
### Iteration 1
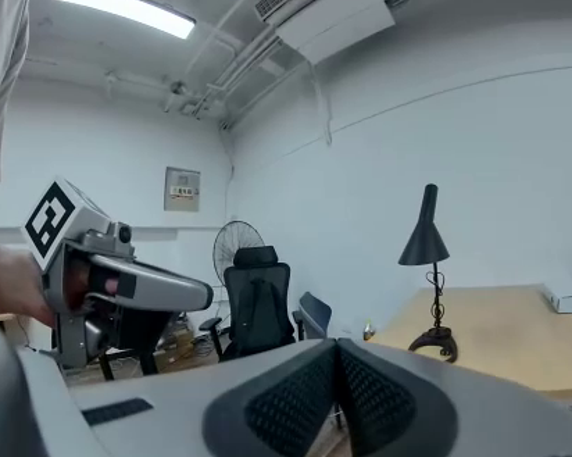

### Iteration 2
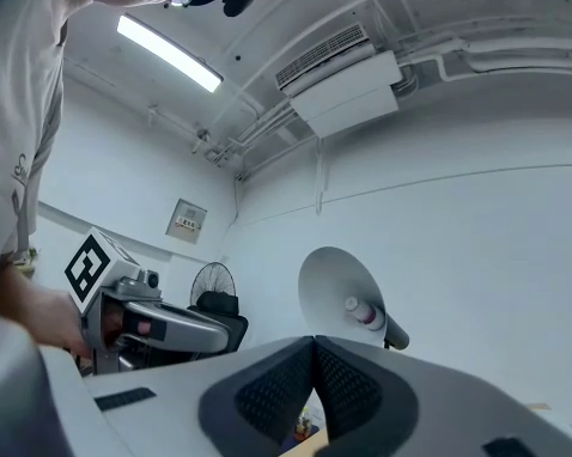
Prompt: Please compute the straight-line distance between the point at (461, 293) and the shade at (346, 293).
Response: Approx. 0.95 meters.

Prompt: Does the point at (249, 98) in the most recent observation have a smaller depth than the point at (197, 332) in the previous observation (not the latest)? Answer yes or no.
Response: Yes.

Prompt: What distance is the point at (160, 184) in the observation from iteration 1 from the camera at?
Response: Approx. 2.56 meters.

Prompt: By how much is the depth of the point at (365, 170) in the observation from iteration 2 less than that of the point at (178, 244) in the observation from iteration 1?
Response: 1.16 meters.

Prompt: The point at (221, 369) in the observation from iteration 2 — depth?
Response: Approx. 0.06 meters.

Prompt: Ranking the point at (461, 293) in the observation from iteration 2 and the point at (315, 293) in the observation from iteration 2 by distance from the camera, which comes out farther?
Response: The point at (461, 293) in the observation from iteration 2.

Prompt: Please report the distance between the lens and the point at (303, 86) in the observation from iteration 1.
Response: Approx. 2.15 meters.

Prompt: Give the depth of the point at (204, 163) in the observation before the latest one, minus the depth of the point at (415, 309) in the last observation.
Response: 2.17 meters.

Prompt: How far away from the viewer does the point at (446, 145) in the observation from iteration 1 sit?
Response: Approx. 1.08 meters.

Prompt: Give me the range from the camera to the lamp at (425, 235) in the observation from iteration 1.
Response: Approx. 0.48 meters.

